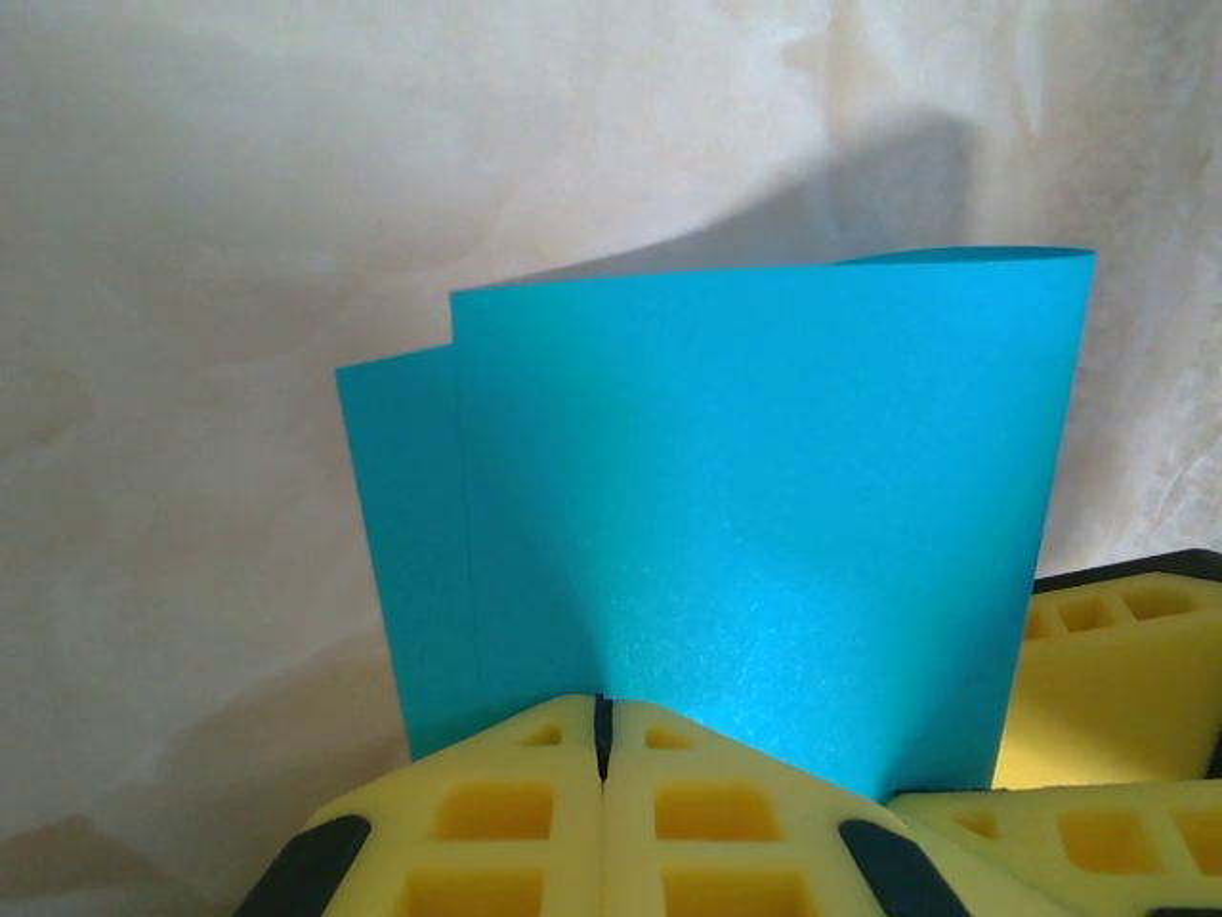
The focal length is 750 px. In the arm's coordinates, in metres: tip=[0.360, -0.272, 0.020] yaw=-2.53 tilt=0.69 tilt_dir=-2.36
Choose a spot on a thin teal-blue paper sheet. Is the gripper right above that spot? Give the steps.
Thin teal-blue paper sheet: pixel (739, 501)
Spot straight below the gripper: (581, 720)
Error right in the picture ≈ 0.016 m
Error up in the picture ≈ 0.029 m
Picture right, in the arm's axes = (cos(yaw), sin(yaw)) = (cos(-2.53), sin(-2.53)) = (-0.819, -0.574)
Picture up, in the arm's axes = (-sin(yaw), cos(yaw)) = (0.574, -0.819)
Move = error right * picture right + error up * picture up = 0.016 * (-0.819, -0.574) + 0.029 * (0.574, -0.819) = (0.004, -0.033) m
Goal = tip + move = (0.360, -0.272) + (0.004, -0.033) = (0.364, -0.305) m
Distance to move = sqrt(0.004^2 + (-0.033)^2) = 0.033 m
Lined up (within 0.02 m)? 0.033 >= 0.02, so no
